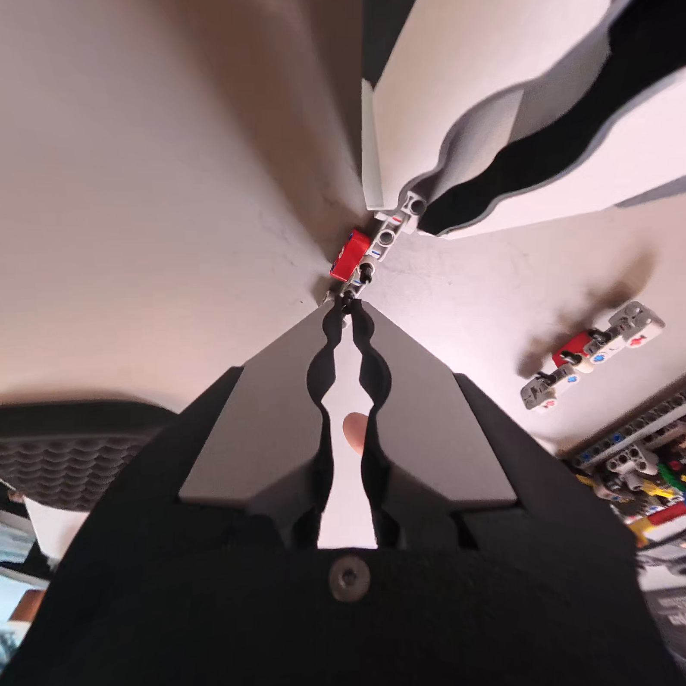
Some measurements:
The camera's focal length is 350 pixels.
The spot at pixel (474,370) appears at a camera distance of 19 cm.
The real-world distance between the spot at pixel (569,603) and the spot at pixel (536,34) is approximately 8 cm.
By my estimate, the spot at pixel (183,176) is 14 cm from the camera.
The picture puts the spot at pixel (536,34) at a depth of 5 cm.
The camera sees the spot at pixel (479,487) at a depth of 7 cm.
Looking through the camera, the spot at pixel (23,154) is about 13 cm away.
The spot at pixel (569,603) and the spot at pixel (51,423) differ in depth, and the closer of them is the spot at pixel (569,603).
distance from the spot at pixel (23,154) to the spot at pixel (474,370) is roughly 22 cm
